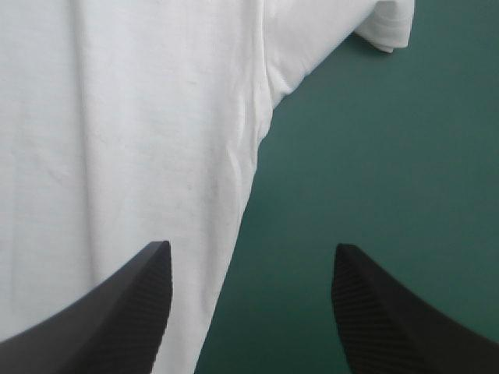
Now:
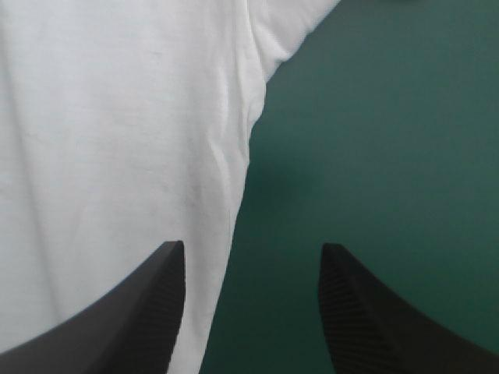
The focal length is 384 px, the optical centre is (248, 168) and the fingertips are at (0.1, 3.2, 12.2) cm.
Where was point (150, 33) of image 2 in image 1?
[189, 68]
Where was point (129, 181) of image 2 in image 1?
[162, 180]
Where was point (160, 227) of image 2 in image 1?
[182, 218]
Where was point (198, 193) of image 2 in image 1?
[215, 191]
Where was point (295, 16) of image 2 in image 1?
[298, 62]
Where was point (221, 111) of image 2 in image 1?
[238, 127]
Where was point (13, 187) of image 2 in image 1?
[71, 178]
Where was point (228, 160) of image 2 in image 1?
[241, 165]
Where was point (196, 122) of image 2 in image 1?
[218, 136]
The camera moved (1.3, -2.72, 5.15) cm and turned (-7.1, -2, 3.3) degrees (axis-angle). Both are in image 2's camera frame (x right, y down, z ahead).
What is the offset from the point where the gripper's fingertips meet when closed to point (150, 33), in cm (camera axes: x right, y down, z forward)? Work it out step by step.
Same point in image 1: (189, 68)
Lens distortion: small
Without the rotation = (189, 68) rotated by (7.1, 2, -3.3) degrees = (193, 19)
Disparity in x = 193 − 150 = 43 px
Pixels from centre = 193 − 248 = -55 px
Depth = (focal length × move right − pixels from centre × move ahead) / disparity = (384 × 1.3 − (-55) × 5.15) / 43 = (499.2 − (-283.25)) / 43 = 782.45 / 43 = 18.2 cm
Right of the camera = (x − centre x) × depth / focal length = (150 − 248) × 18.2 / 384 = -4.6 cm
Down from the camera = (y − centre y) × depth / focal length = (33 − 168) × 18.2 / 384 = -6.4 cm
From the fingertips = (right, down, depth) − fingertips = (-4.6, -6.4, 18.2) − (0.1, 3.2, 12.2) = (-4.7, -9.6, 6.0) cm
Would the fingertips close on that exact spot? no
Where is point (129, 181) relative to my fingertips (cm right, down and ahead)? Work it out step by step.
Same point in image 1: (162, 180)
Lens distortion: small
Without the rotation = (162, 180) rotated by (7.1, 2, -3.3) degrees = (175, 137)
Disparity in x = 175 − 129 = 46 px
Pixels from centre = 175 − 248 = -73 px
Depth = (focal length × move right − pixels from centre × move ahead) / disparity = (384 × 1.3 − (-73) × 5.15) / 46 = (499.2 − (-375.95)) / 46 = 875.15 / 46 = 19.0 cm
Right of the camera = (x − centre x) × depth / focal length = (129 − 248) × 19.0 / 384 = -5.9 cm
Down from the camera = (y − centre y) × depth / focal length = (181 − 168) × 19.0 / 384 = 0.6 cm
From the fingertips = (right, down, depth) − fingertips = (-5.9, 0.6, 19.0) − (0.1, 3.2, 12.2) = (-6.0, -2.6, 6.8) cm
Would the fingertips close on that exact spot? no
